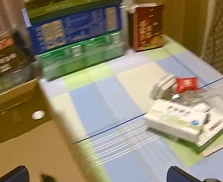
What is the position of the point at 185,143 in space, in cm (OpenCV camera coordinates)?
(16.6, 11.1, 43.8)

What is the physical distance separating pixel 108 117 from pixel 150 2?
0.64 m

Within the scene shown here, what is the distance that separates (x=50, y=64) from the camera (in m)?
0.61

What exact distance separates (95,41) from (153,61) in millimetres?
200

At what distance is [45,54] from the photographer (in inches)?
23.13

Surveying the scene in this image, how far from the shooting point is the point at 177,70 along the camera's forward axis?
2.095ft

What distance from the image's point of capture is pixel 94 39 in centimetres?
63.1

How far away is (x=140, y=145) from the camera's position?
447 millimetres

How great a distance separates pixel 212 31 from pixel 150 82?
0.71 metres

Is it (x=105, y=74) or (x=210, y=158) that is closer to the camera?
(x=210, y=158)

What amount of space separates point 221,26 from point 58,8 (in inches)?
33.82

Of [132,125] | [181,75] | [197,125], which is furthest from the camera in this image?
[181,75]

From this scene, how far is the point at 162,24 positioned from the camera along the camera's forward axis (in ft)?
2.22

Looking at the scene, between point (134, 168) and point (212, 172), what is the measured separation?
0.16 metres

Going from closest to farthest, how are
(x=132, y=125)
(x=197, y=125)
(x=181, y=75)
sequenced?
(x=197, y=125)
(x=132, y=125)
(x=181, y=75)

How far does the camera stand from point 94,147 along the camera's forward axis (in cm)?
44.9

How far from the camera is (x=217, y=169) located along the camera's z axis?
37.6 cm

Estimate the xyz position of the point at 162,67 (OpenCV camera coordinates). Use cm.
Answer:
(16.1, -7.6, 65.5)

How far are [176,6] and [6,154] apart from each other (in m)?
0.98

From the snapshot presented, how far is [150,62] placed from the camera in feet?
2.22

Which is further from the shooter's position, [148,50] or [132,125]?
[148,50]

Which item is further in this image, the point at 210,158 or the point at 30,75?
the point at 30,75

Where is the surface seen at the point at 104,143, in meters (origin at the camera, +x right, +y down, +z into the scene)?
(-0.014, 0.115, 0.456)
